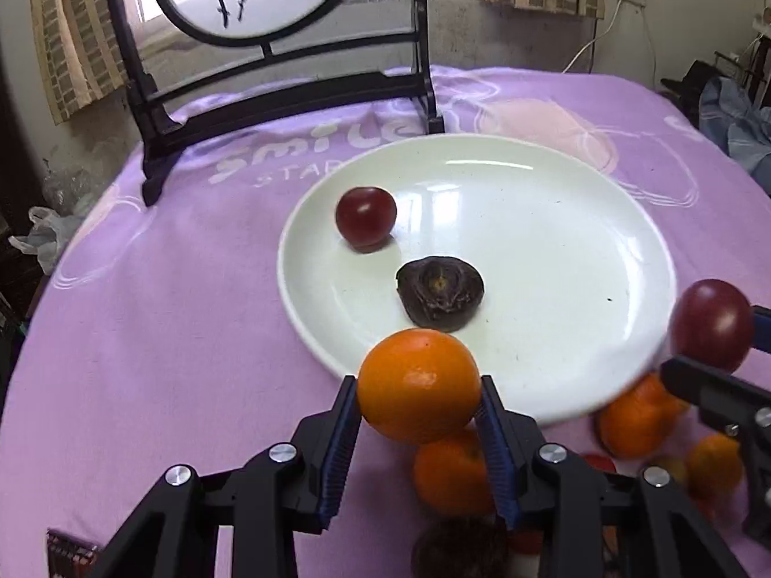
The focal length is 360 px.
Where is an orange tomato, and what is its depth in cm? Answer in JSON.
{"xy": [641, 418], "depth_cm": 13.1}
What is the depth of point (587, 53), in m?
0.824
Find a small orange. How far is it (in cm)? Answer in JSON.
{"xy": [420, 378], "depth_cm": 10.4}
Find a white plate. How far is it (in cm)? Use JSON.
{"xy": [574, 266], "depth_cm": 22.5}
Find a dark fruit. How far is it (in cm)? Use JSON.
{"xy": [439, 292], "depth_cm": 18.7}
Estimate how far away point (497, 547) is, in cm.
11.9
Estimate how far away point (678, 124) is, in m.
0.372
